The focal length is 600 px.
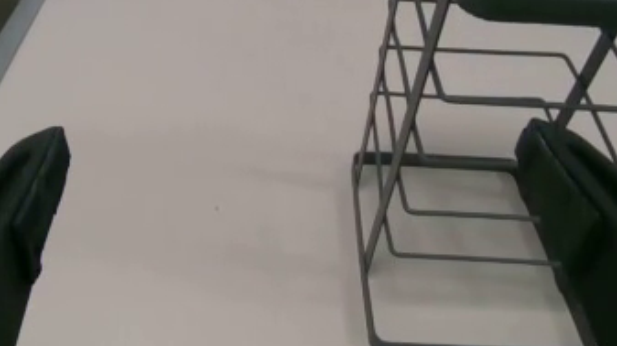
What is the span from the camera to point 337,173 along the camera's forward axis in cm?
41.9

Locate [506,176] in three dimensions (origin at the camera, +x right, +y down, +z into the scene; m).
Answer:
(0.136, 0.003, 0.429)

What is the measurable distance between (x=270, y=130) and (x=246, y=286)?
14.2 centimetres

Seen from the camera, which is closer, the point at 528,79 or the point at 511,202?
the point at 511,202

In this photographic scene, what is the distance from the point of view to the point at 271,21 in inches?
22.31

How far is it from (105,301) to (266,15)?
343mm

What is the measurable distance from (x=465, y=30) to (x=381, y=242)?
294 millimetres

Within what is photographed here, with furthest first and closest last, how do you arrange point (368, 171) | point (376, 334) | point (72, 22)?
point (72, 22) > point (368, 171) > point (376, 334)

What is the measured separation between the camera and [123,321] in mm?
316

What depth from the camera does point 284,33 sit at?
0.55 metres

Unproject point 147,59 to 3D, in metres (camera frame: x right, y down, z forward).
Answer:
(-0.139, -0.097, 0.502)

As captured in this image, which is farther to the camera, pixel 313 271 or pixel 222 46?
pixel 222 46

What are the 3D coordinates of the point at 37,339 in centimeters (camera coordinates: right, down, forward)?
(-14.4, 8.8, 30.2)

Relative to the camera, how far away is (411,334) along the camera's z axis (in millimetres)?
328

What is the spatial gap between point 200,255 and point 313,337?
85 millimetres

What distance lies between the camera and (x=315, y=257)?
14.25 inches

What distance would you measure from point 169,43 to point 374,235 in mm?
301

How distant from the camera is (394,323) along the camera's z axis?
1.089 feet

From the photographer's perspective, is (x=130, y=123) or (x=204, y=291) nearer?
(x=204, y=291)

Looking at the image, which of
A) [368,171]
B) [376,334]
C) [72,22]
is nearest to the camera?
[376,334]

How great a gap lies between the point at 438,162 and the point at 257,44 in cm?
20.7

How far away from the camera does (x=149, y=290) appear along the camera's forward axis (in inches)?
13.10

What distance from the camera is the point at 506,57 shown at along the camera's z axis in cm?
55.0
